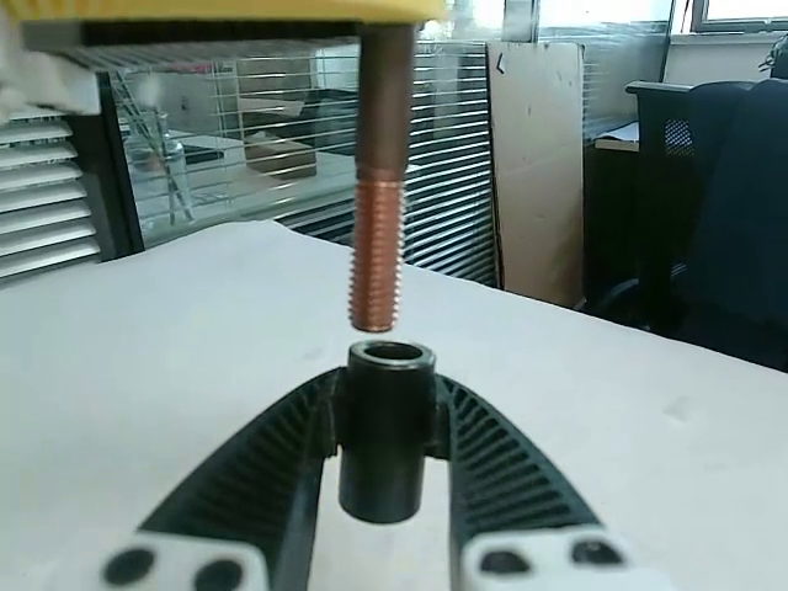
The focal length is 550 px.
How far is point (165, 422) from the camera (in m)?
0.41
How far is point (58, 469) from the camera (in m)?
0.37
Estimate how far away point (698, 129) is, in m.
0.59
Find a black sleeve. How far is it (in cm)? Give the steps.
Pixel: (384, 434)
Endpoints: (386, 341), (386, 523)
Size in pixels = 523 − 341 = 182 px
Physical size ≈ 4.2 cm
Depth = focal length × physical size / size in pixels = 550 × 4.2 / 182 = 12.7 cm
